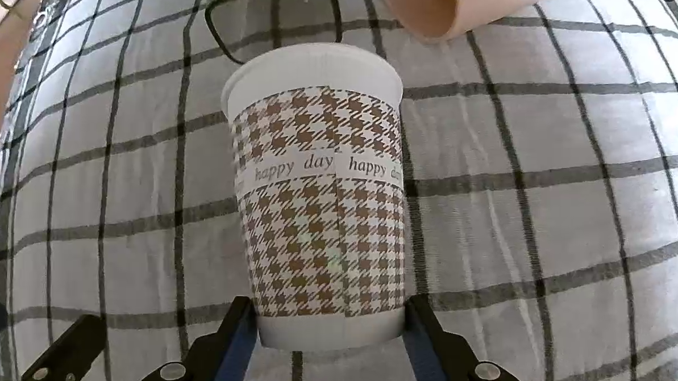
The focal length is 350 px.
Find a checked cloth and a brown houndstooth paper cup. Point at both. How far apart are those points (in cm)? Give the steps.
Checked cloth: pixel (587, 212), depth ≈ 14.5 cm
Brown houndstooth paper cup: pixel (312, 114), depth ≈ 9.4 cm
Difference in the image plane ≈ 13.9 cm
Depth difference = 14.5 - 9.4 = 5.1 cm
Distance = sqrt(difference in the image plane^2 + depth difference^2) = sqrt(13.9^2 + 5.1^2) = 14.8 cm
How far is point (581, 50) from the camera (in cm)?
16.4
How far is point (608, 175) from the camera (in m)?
0.146
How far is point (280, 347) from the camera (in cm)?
9.9
